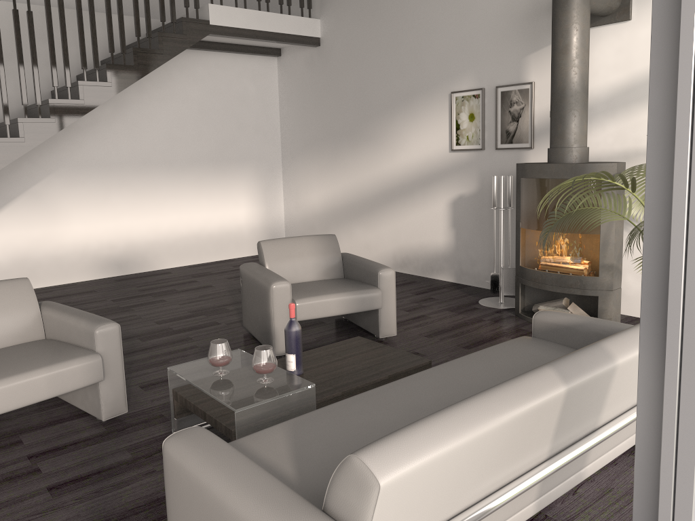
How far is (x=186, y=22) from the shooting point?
6355 mm

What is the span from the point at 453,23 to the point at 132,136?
152 inches

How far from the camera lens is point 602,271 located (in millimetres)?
4285

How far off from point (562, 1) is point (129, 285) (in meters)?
5.05

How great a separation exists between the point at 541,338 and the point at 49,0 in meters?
5.21

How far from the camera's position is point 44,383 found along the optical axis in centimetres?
278

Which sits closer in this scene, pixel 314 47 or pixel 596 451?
pixel 596 451

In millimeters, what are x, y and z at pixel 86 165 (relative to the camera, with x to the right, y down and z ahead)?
(-2943, -813, 6782)

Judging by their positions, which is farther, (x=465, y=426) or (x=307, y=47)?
(x=307, y=47)

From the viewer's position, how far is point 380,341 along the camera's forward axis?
436cm

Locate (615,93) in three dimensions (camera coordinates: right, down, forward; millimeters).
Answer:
(2098, -1126, 4701)

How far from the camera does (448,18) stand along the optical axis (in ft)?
19.3

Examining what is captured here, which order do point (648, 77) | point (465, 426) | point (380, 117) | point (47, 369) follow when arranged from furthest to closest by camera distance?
point (380, 117) > point (648, 77) > point (47, 369) > point (465, 426)

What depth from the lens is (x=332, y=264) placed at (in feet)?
15.6

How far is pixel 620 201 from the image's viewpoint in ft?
12.6

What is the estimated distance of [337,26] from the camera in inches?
283

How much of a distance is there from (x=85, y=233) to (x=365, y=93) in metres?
3.58

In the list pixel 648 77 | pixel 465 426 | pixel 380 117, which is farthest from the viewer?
pixel 380 117

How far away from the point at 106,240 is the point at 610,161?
5.42 meters

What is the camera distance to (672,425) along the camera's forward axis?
1.35m

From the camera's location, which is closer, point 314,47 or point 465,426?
point 465,426

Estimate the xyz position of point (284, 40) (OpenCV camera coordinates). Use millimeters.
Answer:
(-753, -2336, 7133)

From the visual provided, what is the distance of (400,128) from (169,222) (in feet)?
10.1
